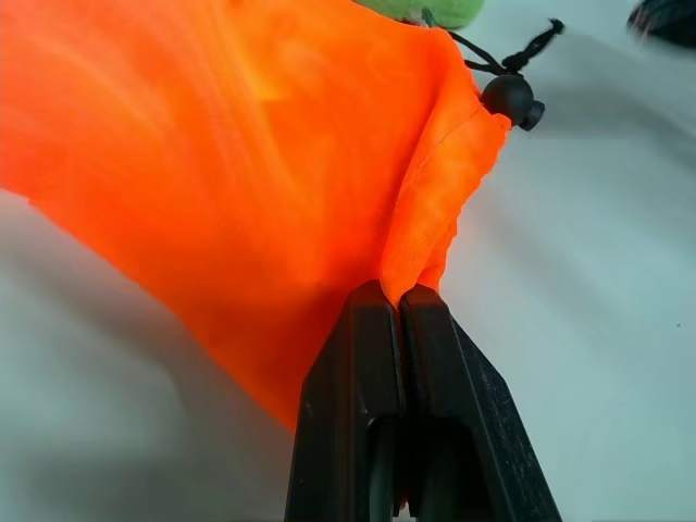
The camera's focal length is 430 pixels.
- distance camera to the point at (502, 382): 6.6 cm
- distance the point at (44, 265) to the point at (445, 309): 10.3 cm
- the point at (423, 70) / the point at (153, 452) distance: 13.3 cm
